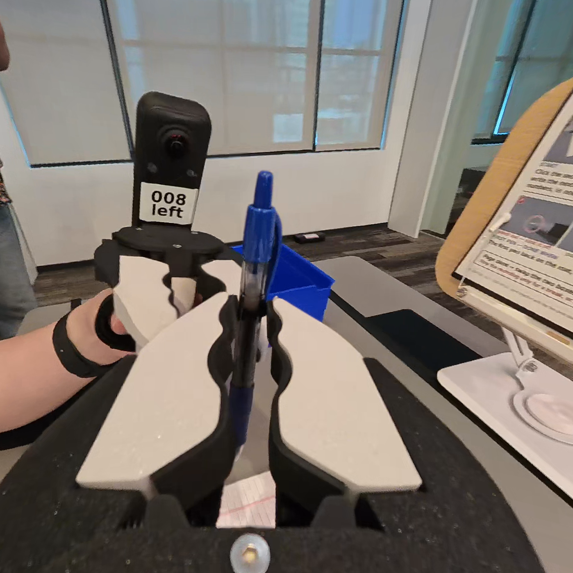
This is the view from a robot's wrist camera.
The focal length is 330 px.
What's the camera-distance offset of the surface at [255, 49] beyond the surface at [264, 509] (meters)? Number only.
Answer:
2.43
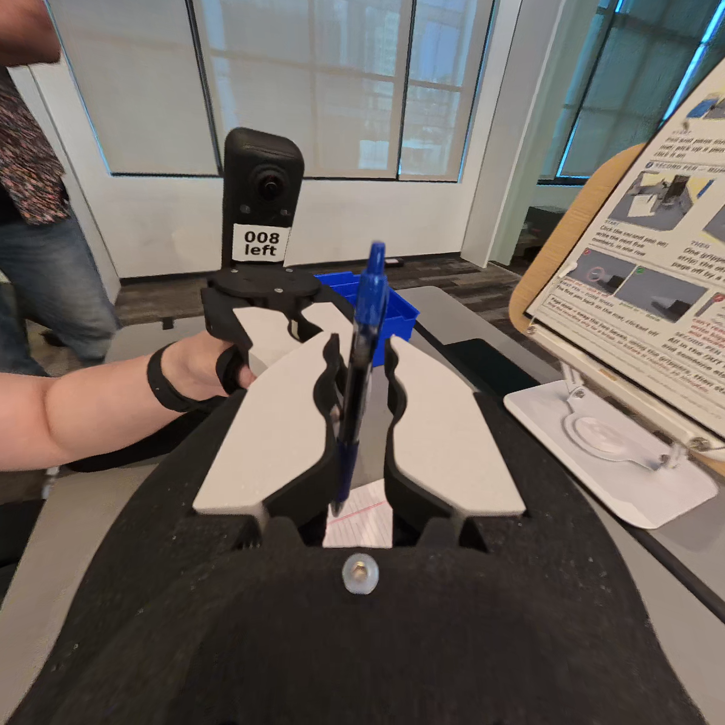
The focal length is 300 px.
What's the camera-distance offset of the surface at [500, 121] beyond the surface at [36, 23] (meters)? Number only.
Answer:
2.24
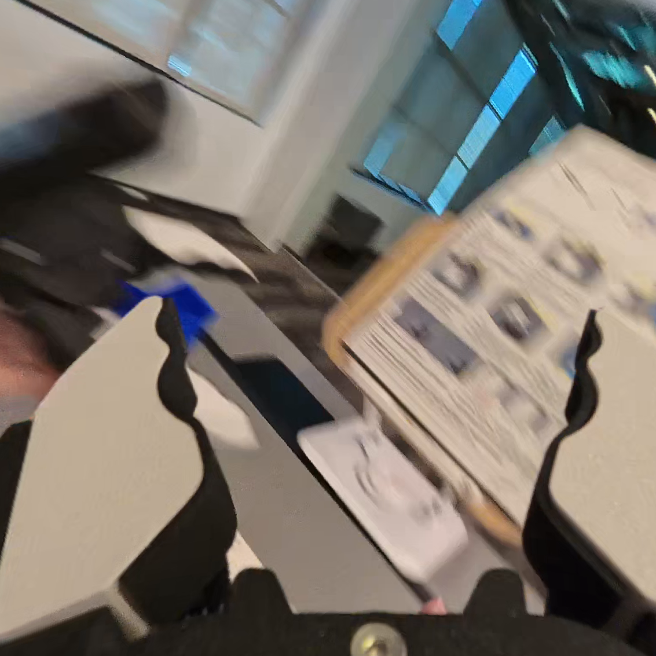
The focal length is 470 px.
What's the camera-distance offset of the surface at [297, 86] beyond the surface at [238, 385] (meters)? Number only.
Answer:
2.82
